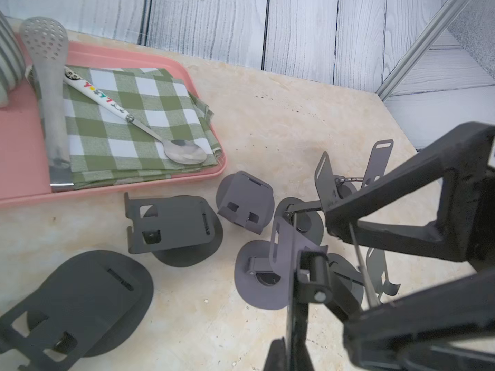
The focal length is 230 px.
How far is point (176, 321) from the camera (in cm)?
22.2
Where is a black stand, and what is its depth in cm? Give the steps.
Position in the image: (86, 308)
Endpoints: (44, 281), (96, 354)
Span in pixels = √((96 - 44)² + (354 - 281)²) = 90 px
True span ≈ 6.9 cm
Distance = focal length · true span / span in pixels = 230 · 6.9 / 90 = 17.6 cm
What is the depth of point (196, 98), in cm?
35.2
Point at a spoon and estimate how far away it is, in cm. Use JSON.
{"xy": [183, 152], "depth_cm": 28.9}
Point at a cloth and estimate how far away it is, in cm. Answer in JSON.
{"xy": [116, 154], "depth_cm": 25.2}
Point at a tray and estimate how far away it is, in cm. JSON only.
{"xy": [10, 158], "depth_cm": 21.8}
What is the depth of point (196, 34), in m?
0.422
